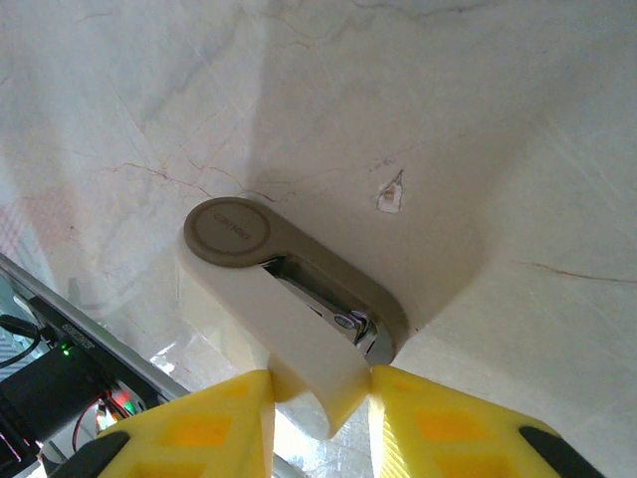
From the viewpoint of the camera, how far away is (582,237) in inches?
2.70

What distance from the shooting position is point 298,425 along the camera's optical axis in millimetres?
92

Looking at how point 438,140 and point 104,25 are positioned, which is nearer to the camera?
point 438,140

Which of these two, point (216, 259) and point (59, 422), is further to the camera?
point (59, 422)

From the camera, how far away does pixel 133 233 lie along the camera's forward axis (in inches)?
7.09

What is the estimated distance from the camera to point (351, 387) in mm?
85

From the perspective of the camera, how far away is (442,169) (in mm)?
78

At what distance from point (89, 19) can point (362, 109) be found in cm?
10.1

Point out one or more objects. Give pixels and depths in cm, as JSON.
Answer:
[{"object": "stapler", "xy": [289, 309], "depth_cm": 9.3}, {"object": "table", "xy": [518, 119], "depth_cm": 6.6}]

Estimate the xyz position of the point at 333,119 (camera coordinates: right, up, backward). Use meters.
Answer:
(0.004, 0.027, -0.088)

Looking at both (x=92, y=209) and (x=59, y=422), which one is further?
(x=59, y=422)

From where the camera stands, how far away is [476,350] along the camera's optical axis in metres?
0.094

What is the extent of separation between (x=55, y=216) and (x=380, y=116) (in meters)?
0.232

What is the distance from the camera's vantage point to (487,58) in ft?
0.211

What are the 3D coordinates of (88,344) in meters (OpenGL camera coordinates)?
(-0.192, -0.088, -0.330)

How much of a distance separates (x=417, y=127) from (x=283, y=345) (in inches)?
2.12

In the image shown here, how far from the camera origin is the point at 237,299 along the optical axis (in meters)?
0.093

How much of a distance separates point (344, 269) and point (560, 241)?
0.051 meters
